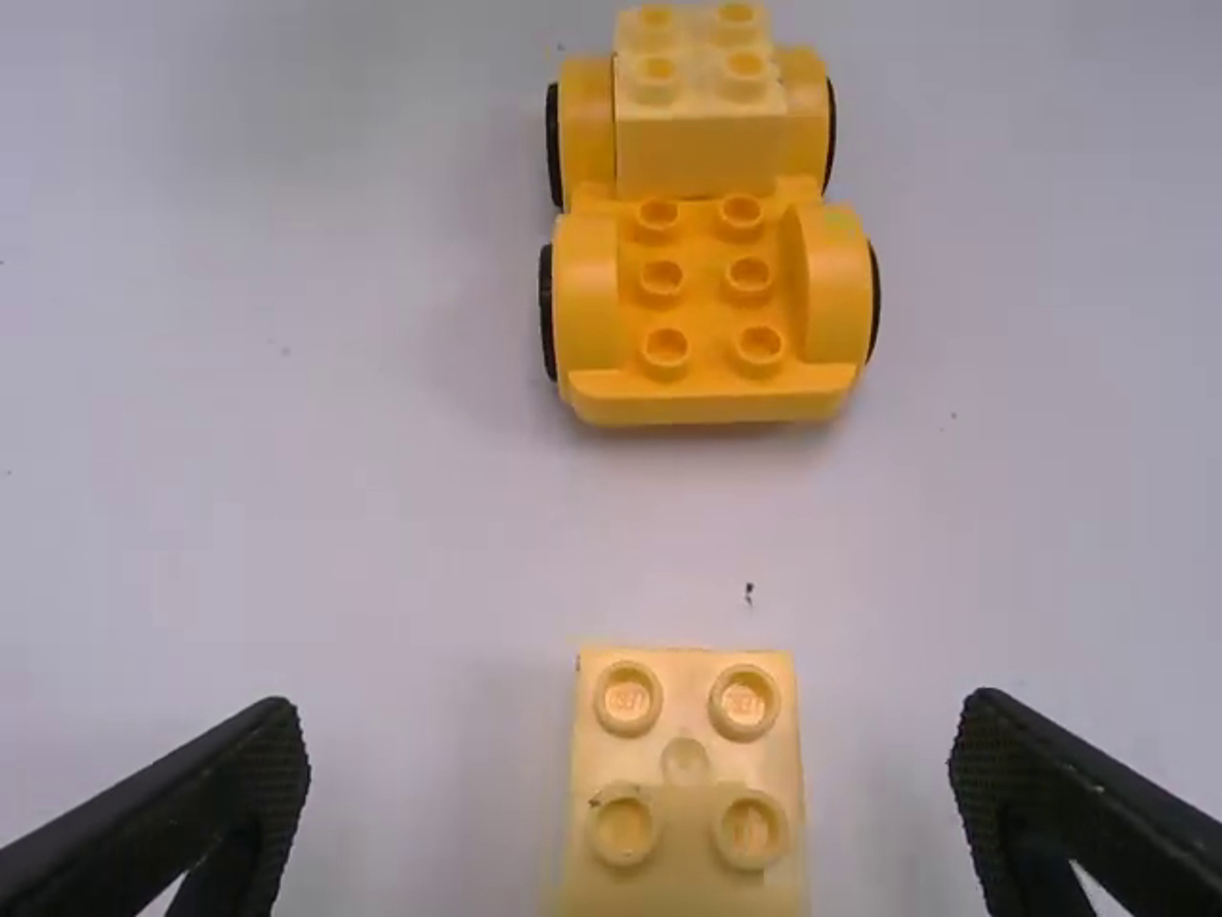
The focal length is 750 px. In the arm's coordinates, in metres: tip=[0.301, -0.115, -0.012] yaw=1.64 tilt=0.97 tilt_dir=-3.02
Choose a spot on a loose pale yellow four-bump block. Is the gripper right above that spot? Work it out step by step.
Loose pale yellow four-bump block: pixel (686, 812)
Going straight down, the gripper lands at: (636, 747)
Offset right in the picture ≈ 0.007 m
Offset up in the picture ≈ -0.009 m
Picture right, in the arm's axes = (cos(yaw), sin(yaw)) = (cos(1.64), sin(1.64)) = (-0.069, 0.998)
Picture up, in the arm's axes = (-sin(yaw), cos(yaw)) = (-0.998, -0.069)
Move = offset right * picture right + offset up * picture up = 0.007 * (-0.069, 0.998) + (-0.009) * (-0.998, -0.069) = (0.008, 0.008) m
Goal = tip + move = (0.301, -0.115) + (0.008, 0.008) = (0.309, -0.107) m
Length of the move = sqrt(0.008^2 + 0.008^2) = 0.011 m
Lined up (within 0.02 m)? 0.011 < 0.02, so yes
